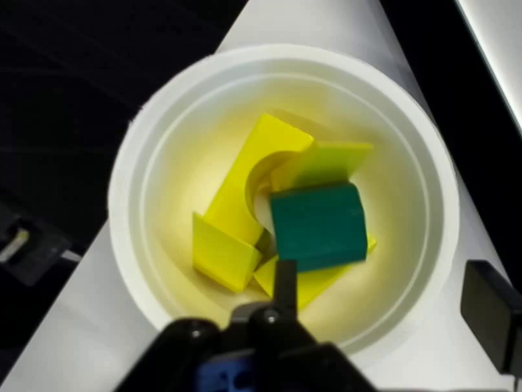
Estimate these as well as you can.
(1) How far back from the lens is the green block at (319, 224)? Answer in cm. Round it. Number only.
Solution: 23
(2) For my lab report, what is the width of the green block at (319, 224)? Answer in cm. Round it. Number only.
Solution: 4
